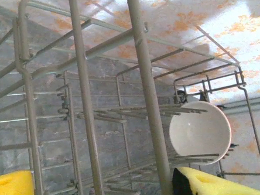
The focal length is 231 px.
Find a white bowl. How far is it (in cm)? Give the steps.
Pixel: (201, 132)
Edges: (171, 122), (230, 140)
Size in pixels = sqrt((230 - 171)^2 + (140 - 122)^2) = 62 px
True size ≈ 11.4 cm
Depth = focal length * true size / size in pixels = 231 * 11.4 / 62 = 42.5 cm
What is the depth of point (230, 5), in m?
0.32
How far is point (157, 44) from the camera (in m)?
0.42
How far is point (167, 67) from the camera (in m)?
0.50
